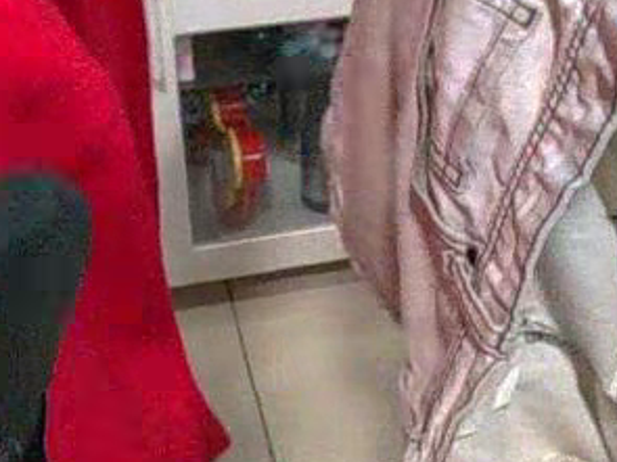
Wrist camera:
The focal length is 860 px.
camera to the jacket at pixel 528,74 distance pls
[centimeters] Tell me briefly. In this image, the depth of the jacket at pixel 528,74 is roughly 31.8 centimeters.
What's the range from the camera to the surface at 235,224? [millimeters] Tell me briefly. The surface at 235,224 is at a depth of 1147 millimeters.
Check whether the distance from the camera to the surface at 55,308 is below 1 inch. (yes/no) no
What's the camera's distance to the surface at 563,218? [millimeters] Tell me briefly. Measured from the camera, the surface at 563,218 is 349 millimeters away.
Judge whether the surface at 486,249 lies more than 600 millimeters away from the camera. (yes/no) no
